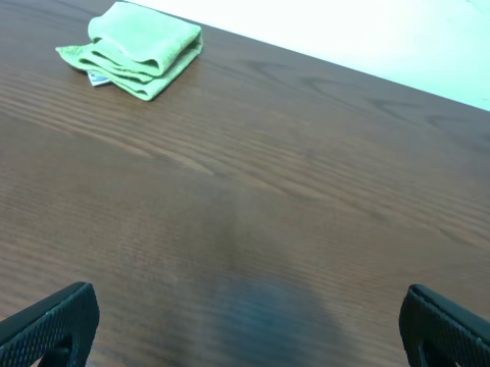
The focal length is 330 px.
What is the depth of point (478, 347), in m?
0.065
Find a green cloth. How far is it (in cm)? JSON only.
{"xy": [145, 46], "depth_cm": 38.9}
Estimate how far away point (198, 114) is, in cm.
37.9
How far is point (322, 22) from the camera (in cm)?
55.2
